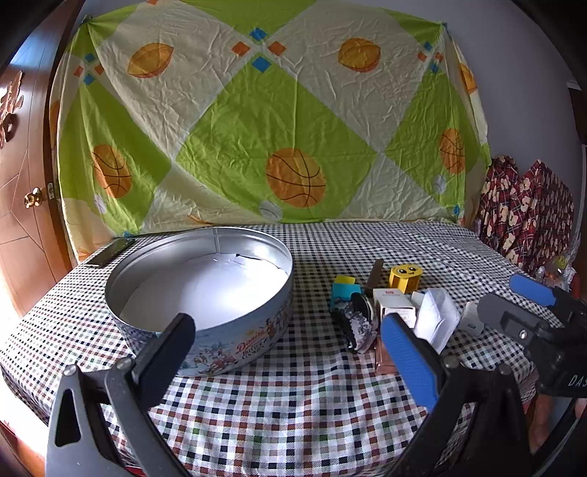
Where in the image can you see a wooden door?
(22, 205)

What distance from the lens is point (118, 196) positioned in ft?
1.553

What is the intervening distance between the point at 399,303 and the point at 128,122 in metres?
0.707

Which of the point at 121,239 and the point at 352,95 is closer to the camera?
the point at 352,95

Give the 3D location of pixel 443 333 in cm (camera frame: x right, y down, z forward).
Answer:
(14.6, 7.7, 16.3)

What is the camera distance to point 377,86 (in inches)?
17.95

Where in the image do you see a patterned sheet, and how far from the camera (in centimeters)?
(257, 128), 47.6 centimeters

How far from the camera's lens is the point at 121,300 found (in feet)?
0.859

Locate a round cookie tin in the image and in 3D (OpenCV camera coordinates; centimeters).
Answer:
(206, 316), at (-10.6, 8.5, 27.1)

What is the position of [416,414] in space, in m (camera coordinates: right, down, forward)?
(0.118, 0.149, 0.138)

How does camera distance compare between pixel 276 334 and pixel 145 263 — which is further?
pixel 145 263

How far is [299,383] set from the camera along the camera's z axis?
0.619ft

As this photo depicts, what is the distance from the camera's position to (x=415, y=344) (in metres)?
0.076

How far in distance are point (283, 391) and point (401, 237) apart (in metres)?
0.490

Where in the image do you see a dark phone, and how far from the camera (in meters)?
[110,252], 0.442 meters

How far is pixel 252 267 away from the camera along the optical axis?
377mm

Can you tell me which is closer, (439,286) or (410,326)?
(410,326)

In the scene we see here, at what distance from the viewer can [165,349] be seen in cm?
7.5

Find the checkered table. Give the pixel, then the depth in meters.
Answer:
(294, 400), 0.170 meters

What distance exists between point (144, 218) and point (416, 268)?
25.48 inches

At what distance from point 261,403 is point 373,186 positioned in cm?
58.6

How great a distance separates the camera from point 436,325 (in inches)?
6.42
